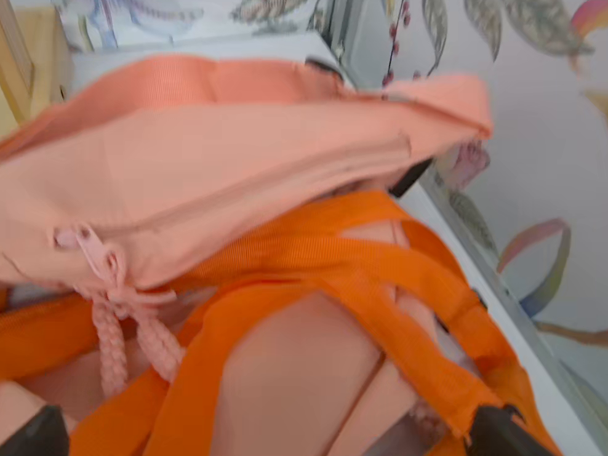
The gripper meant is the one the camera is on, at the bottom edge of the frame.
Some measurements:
Compute the distance along the gripper's forward axis from the finger tips to the peach bag seen at (202, 178). Use a full sentence.
The gripper's remaining advance to be level with the peach bag seen at (202, 178) is 16.8 cm.

how much do we shift the wrist sideways to center the fingers on the peach bag seen at (202, 178)
Use a full sentence.
The left/right displacement of the peach bag seen at (202, 178) relative to the tool tip is 4.1 cm left.

